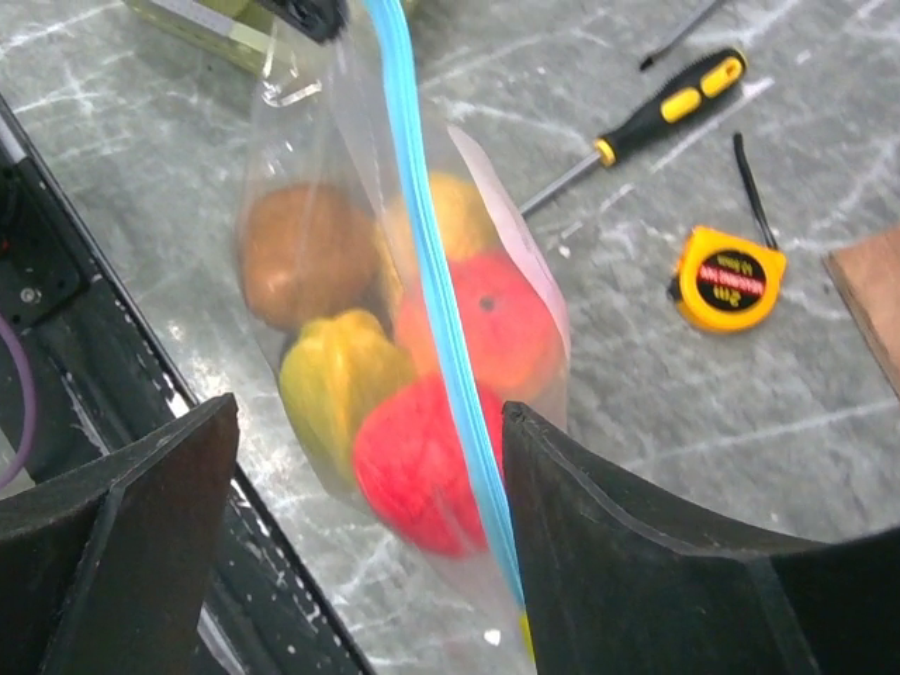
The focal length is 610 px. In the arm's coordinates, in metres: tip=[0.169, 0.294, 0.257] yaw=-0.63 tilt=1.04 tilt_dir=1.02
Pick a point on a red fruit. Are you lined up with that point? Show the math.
Red fruit: at (409, 460)
Going straight down, the gripper lands at: (404, 419)
Gap right in the picture ≈ 0.003 m
Gap up in the picture ≈ -0.014 m
Picture right, in the arm's axes = (cos(yaw), sin(yaw)) = (cos(-0.63), sin(-0.63)) = (0.808, -0.589)
Picture up, in the arm's axes = (-sin(yaw), cos(yaw)) = (0.589, 0.808)
Move = gap right × picture right + gap up × picture up = 0.003 × (0.808, -0.589) + (-0.014) × (0.589, 0.808) = (-0.006, -0.013) m
New position = tip + move = (0.169, 0.294) + (-0.006, -0.013) = (0.163, 0.281) m
Distance to move = √((-0.006)² + (-0.013)²) = 0.014 m
Lined up (within 0.02 m)? 0.014 < 0.02, so yes
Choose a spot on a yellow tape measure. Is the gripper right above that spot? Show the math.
Yellow tape measure: at (723, 288)
Going straight down, the gripper lands at: (404, 419)
Gap right in the picture ≈ 0.172 m
Gap up in the picture ≈ 0.080 m
Picture right, in the arm's axes = (cos(yaw), sin(yaw)) = (cos(-0.63), sin(-0.63)) = (0.808, -0.589)
Picture up, in the arm's axes = (-sin(yaw), cos(yaw)) = (0.589, 0.808)
Move = gap right × picture right + gap up × picture up = 0.172 × (0.808, -0.589) + 0.080 × (0.589, 0.808) = (0.186, -0.037) m
New position = tip + move = (0.169, 0.294) + (0.186, -0.037) = (0.355, 0.257) m
Distance to move = √(0.186² + (-0.037)²) = 0.190 m
Lined up (within 0.02 m)? 0.190 ≥ 0.02, so no
